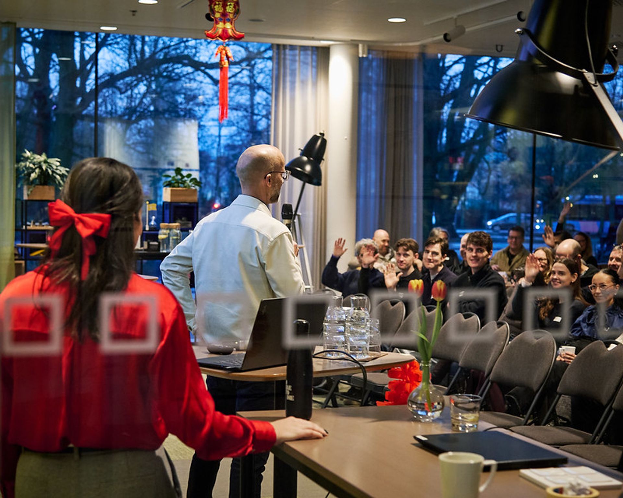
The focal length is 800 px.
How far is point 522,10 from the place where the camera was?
409 cm

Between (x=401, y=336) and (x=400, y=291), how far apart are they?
1.05 ft

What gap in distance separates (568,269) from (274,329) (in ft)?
7.82

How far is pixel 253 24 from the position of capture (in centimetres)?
340

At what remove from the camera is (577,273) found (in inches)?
183

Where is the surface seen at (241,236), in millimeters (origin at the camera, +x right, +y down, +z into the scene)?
(-278, -50, 3184)

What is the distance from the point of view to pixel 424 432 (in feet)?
6.89

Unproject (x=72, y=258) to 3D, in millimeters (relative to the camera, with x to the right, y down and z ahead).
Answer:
(-519, 21, 1727)

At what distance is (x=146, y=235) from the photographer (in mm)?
3004

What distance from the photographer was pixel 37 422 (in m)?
1.72

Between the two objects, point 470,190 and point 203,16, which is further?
point 470,190

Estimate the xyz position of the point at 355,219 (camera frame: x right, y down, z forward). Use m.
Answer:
(0.21, -0.14, 3.82)

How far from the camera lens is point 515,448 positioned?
189 centimetres

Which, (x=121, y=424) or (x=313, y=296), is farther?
(x=313, y=296)

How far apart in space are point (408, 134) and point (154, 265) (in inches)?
67.9

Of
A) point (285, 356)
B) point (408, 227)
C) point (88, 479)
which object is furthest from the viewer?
point (408, 227)

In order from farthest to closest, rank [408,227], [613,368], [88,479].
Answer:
[408,227], [613,368], [88,479]

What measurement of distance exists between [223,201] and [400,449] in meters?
1.58

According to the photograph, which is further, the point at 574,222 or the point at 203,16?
the point at 574,222

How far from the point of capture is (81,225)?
171cm

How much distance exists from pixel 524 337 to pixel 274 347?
1530 mm

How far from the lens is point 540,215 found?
4359mm

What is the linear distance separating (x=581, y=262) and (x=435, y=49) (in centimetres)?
151
